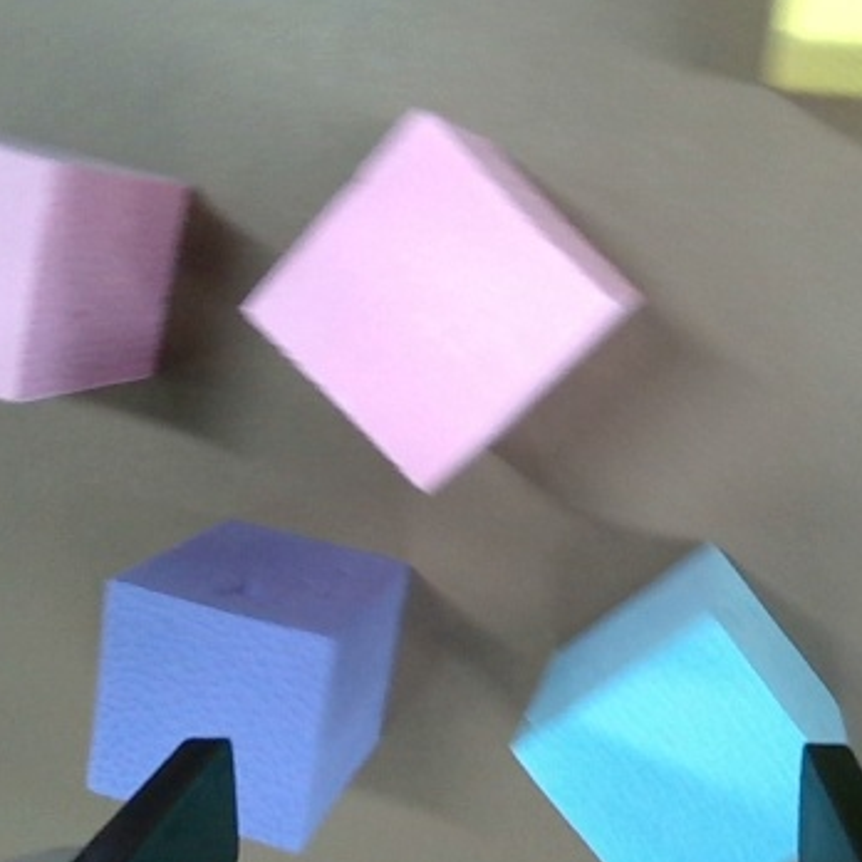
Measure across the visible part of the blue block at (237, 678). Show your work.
Physical span ≈ 8.1 cm
Edge pixels: (103, 646), (382, 714)
Span in pixels = √((382 − 103)² + (714 − 646)²) = 287 px
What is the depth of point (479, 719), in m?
0.295
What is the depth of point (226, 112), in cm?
27.6
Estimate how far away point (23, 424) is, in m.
0.302
